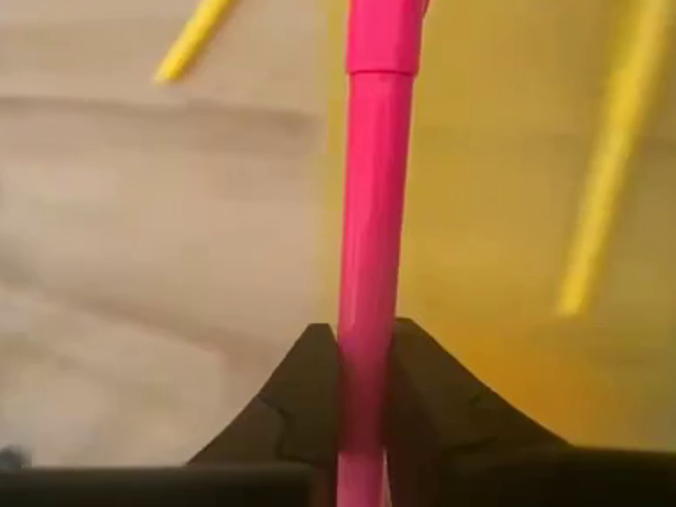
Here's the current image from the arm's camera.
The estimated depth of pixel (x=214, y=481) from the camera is 34 millimetres.
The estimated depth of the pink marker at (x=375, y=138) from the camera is 87 millimetres.
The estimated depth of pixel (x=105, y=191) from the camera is 327 millimetres.
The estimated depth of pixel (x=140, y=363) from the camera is 368 millimetres.
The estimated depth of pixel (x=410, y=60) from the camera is 85 millimetres.
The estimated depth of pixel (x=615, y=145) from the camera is 204 millimetres.
